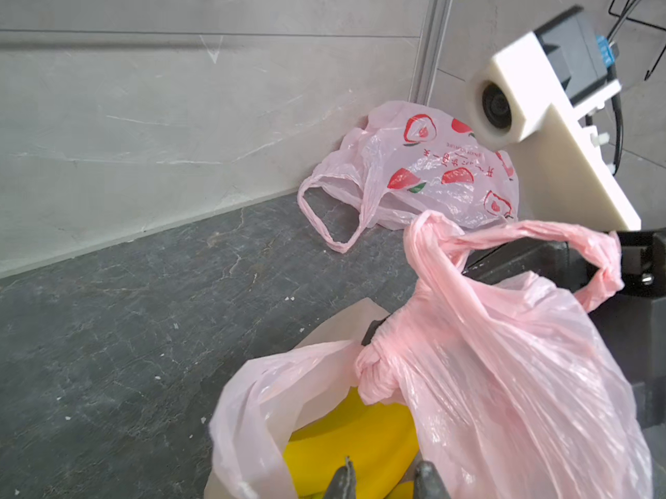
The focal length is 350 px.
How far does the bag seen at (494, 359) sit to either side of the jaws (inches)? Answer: Right by 1.3 inches
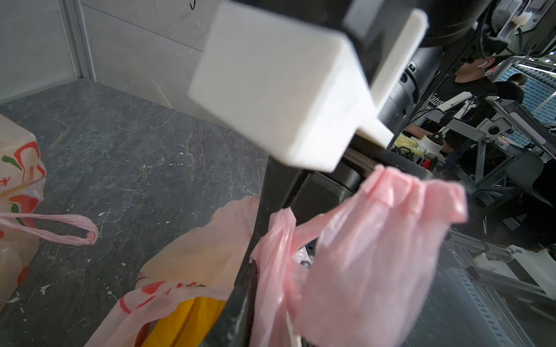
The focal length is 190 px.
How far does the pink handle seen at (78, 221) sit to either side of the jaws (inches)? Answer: Left by 12.8 inches
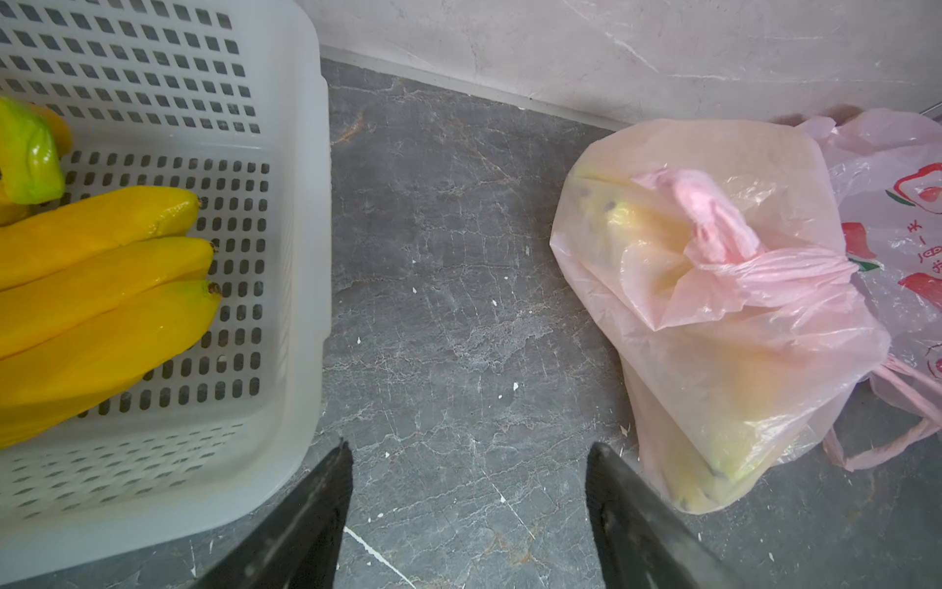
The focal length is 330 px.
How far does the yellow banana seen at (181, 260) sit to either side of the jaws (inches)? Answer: Left by 6.1 inches
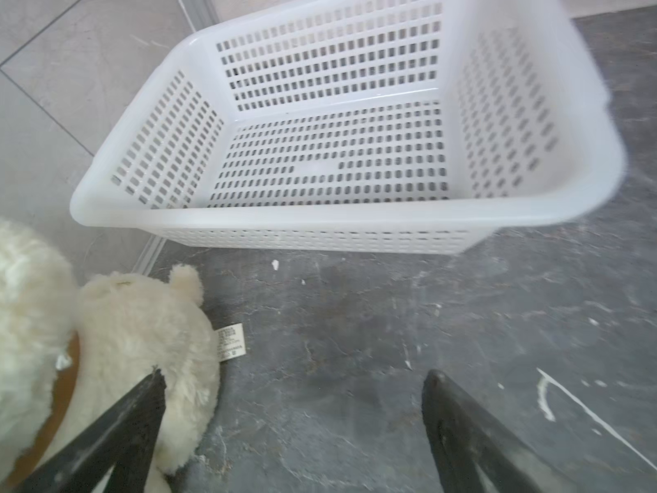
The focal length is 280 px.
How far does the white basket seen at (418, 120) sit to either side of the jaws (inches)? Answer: Right by 5.2 inches
